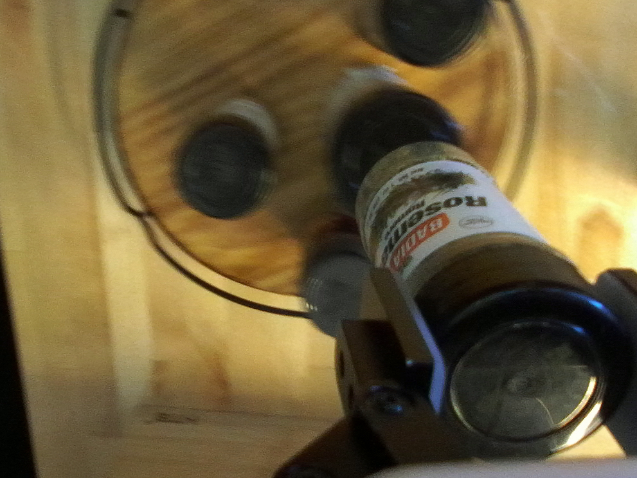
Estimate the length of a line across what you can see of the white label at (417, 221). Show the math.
True size ~ 4.0 cm
Edges: (369, 236), (503, 195)
Size in pixels = sqrt((503 - 369)**2 + (236 - 195)**2) = 140 px
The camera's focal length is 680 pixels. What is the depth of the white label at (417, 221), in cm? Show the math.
Distance = focal length * true size / size in pixels = 680 * 4.0 / 140 = 19.4 cm
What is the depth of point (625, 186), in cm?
41.2
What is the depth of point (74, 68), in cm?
42.4
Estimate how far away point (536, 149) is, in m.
0.41
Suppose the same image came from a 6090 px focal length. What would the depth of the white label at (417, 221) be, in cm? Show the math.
Distance = focal length * true size / size in pixels = 6090 * 4.0 / 140 = 174.0 cm
